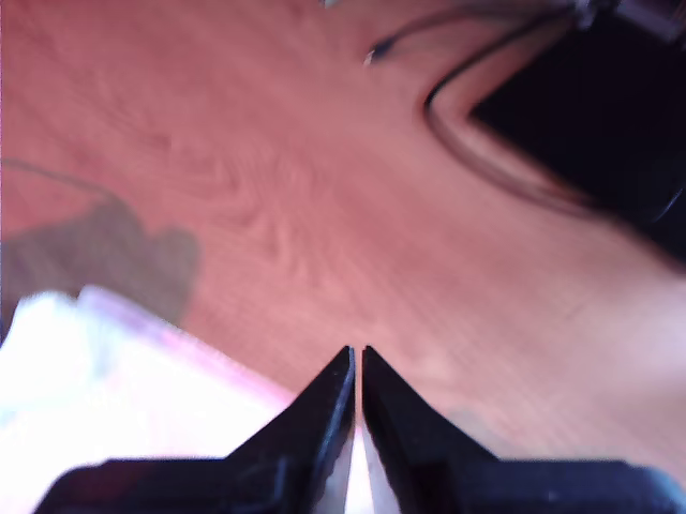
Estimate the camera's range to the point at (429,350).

27.3 cm

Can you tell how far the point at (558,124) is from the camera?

33.8 cm

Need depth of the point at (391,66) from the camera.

37.6 cm

